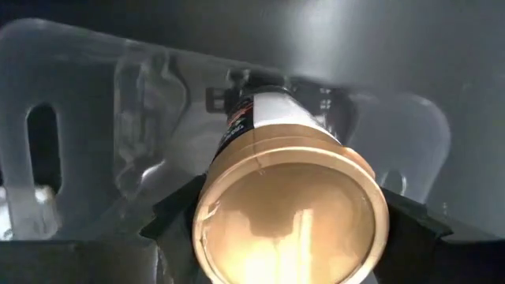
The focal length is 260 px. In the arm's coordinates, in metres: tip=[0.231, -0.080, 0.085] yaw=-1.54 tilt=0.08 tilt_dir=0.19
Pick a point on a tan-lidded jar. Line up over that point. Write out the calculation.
Tan-lidded jar: at (288, 217)
Spot straight below the gripper: (279, 186)
Gap right in the image ≈ 0.000 m
Gap up in the image ≈ 0.003 m
Image right, in the arm's axes = (cos(yaw), sin(yaw)) = (cos(-1.54), sin(-1.54)) = (0.031, -1.000)
Image up, in the arm's axes = (-sin(yaw), cos(yaw)) = (1.000, 0.031)
Move = gap right × image right + gap up × image up = 0.000 × (0.031, -1.000) + 0.003 × (1.000, 0.031) = (0.003, 0.000) m
Target = tip + move = (0.231, -0.080) + (0.003, 0.000) = (0.234, -0.080) m
Distance to move = √(0.003² + 0.000²) = 0.003 m
Lined up already (within 0.02 m)? 0.003 < 0.02, so yes
